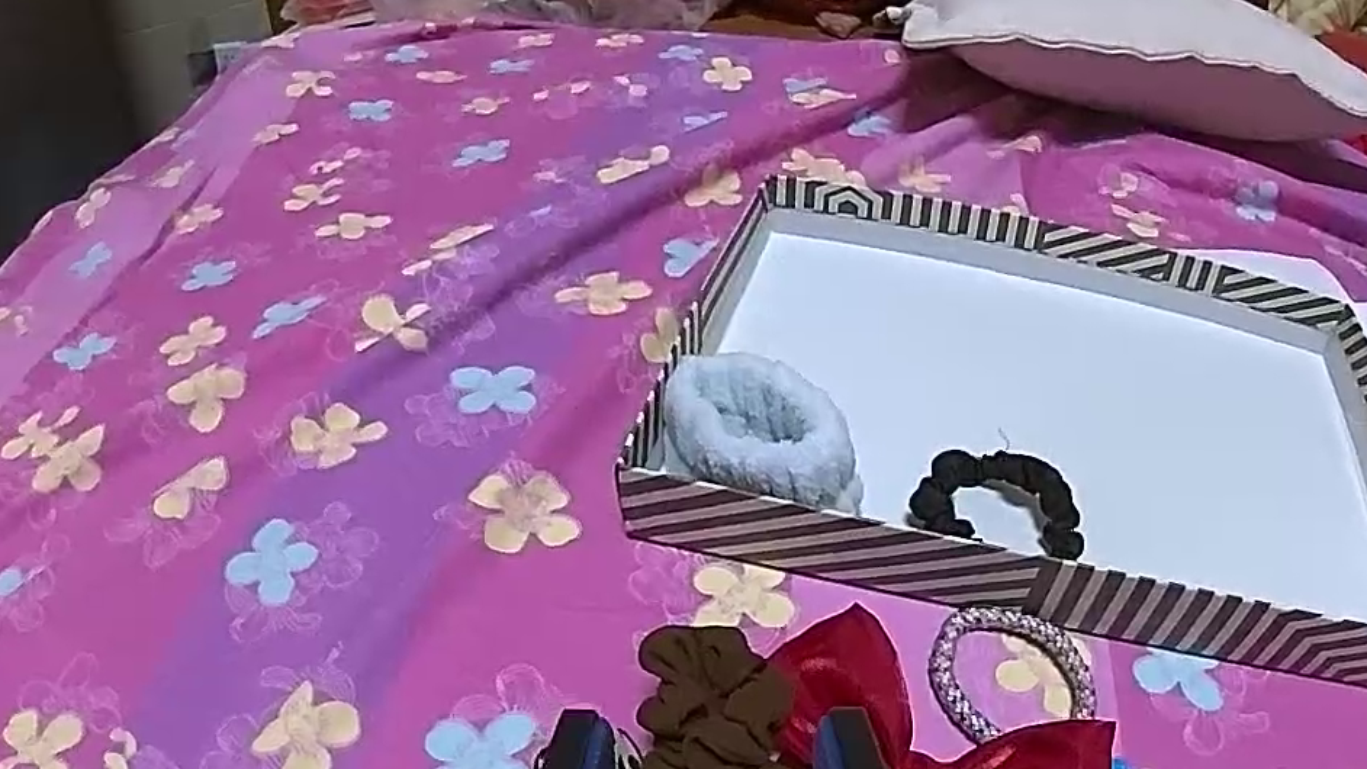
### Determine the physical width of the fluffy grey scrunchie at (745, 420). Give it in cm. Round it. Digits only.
7

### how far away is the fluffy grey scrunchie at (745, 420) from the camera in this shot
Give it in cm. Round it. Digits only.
32

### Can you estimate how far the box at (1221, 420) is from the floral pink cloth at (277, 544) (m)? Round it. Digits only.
0.42

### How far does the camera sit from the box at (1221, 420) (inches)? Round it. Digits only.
15

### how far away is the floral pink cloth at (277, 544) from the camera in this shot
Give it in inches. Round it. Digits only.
13

